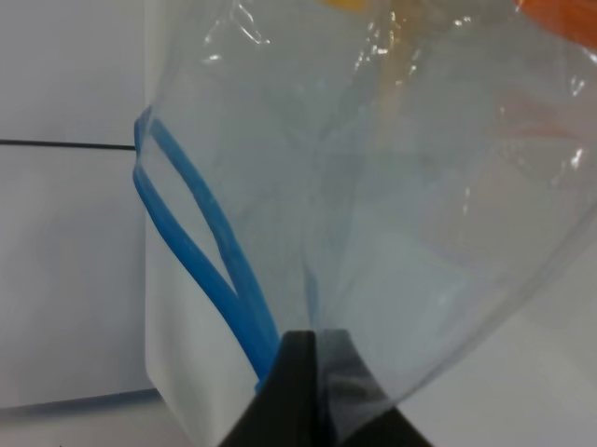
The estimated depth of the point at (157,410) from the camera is eighty-seven centimetres.
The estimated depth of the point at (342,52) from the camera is thirty-four centimetres.
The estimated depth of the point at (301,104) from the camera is thirty-eight centimetres.
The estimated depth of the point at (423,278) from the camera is twenty-eight centimetres.
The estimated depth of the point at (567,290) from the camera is twenty-one centimetres.
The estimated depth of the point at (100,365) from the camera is seventy-eight centimetres.
